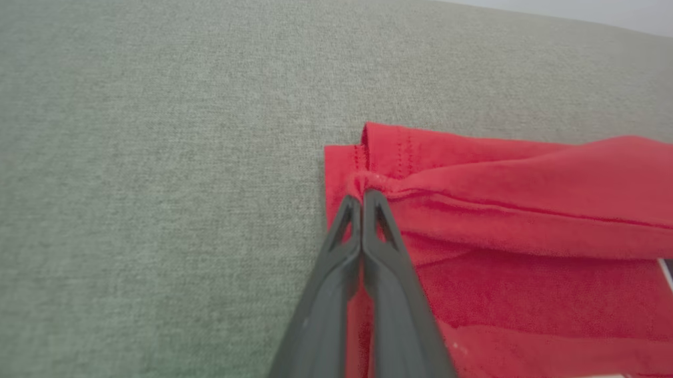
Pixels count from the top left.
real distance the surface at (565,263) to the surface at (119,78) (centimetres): 21.9
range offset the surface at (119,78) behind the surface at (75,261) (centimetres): 5.2
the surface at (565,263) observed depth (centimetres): 12.5
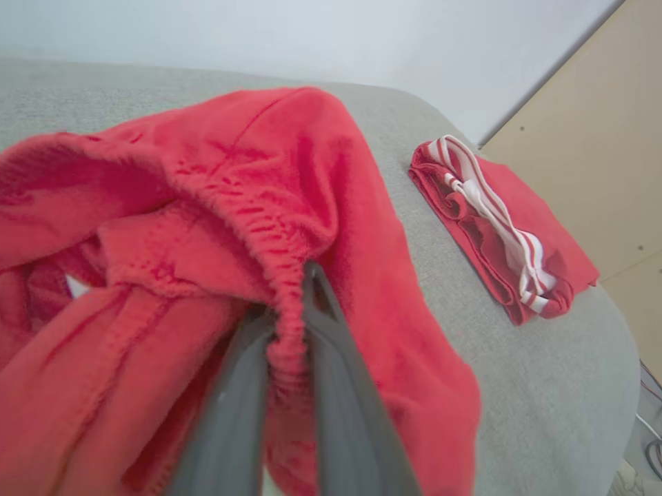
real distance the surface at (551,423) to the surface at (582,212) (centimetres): 103.2
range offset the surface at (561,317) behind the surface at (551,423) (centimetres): 9.1
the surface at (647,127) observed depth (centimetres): 92.6
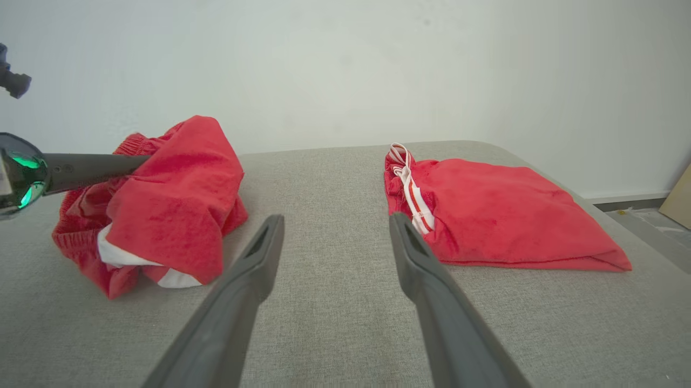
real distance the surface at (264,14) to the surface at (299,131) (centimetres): 23.2
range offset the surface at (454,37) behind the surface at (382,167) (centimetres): 15.7
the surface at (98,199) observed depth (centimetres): 21.9
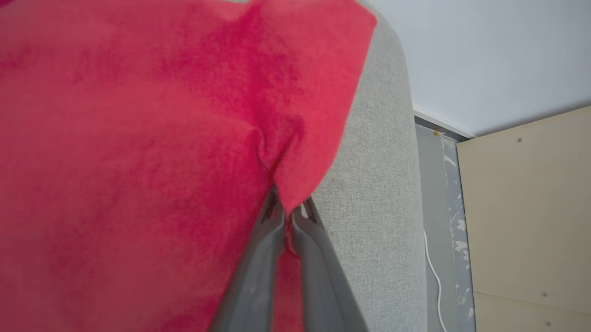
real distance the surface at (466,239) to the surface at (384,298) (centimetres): 88.9
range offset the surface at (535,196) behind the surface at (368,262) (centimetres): 49.9
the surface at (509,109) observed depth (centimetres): 68.5
